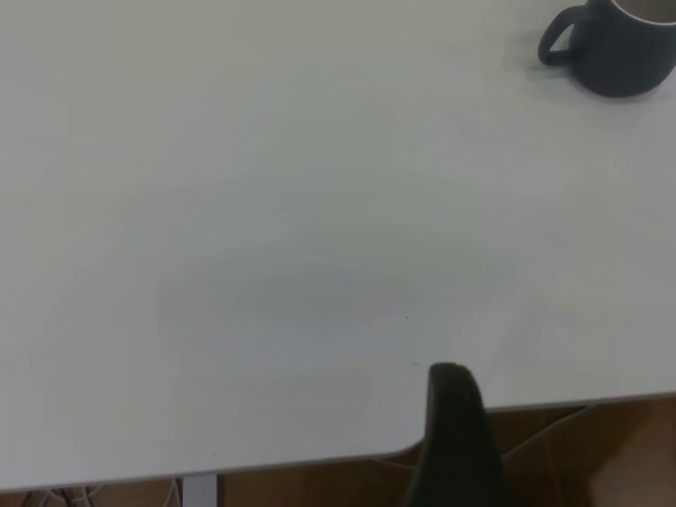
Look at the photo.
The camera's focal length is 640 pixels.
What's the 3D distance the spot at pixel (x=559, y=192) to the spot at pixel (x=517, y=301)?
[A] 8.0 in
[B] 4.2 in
B

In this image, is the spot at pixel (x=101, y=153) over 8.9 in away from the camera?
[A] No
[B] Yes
B

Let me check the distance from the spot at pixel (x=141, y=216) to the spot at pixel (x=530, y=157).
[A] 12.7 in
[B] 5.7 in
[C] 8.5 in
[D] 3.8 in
A

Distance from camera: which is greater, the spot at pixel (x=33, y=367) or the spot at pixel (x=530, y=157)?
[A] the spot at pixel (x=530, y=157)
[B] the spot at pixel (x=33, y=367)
A

